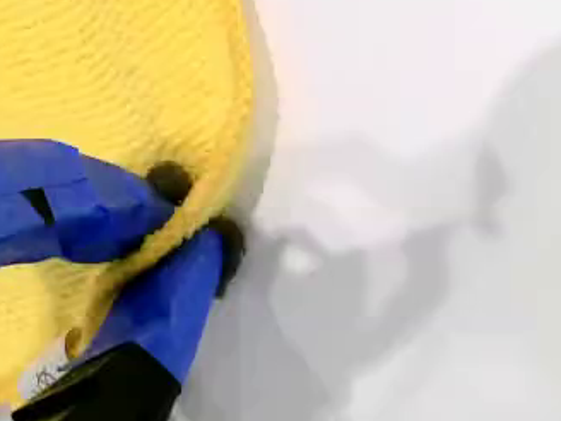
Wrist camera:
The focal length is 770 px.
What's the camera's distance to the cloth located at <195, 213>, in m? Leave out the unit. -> 0.131
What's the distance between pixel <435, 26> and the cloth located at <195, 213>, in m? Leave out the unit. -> 0.051
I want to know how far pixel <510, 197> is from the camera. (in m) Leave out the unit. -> 0.129
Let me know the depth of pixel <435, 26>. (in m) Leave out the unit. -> 0.128
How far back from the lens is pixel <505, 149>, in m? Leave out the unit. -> 0.128
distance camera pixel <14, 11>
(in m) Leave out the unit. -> 0.152
